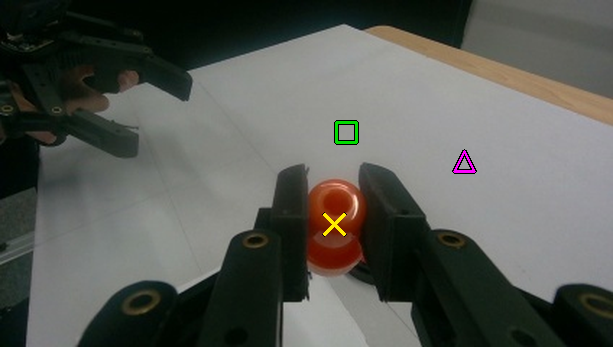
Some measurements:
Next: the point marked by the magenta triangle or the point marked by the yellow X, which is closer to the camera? the point marked by the yellow X
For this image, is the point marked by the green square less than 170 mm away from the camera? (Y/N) N
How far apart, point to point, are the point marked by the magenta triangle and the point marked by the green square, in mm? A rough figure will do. roughly 117 mm
